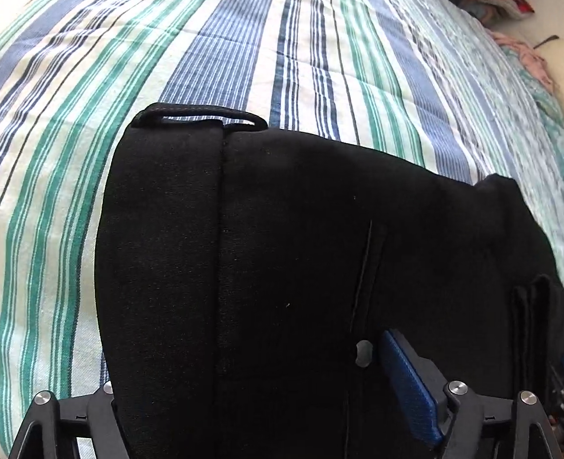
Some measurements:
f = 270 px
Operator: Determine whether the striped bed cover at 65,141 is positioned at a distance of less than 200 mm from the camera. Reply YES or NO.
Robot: YES.
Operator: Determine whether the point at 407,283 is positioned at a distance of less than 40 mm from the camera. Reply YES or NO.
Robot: NO.
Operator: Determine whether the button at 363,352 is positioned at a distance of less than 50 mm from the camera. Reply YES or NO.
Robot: NO.
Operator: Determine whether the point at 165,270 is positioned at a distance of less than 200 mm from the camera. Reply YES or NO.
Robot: YES.
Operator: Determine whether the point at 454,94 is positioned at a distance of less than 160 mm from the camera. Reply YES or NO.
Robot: NO.
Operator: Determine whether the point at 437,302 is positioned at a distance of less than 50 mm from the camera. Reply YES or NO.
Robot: NO.
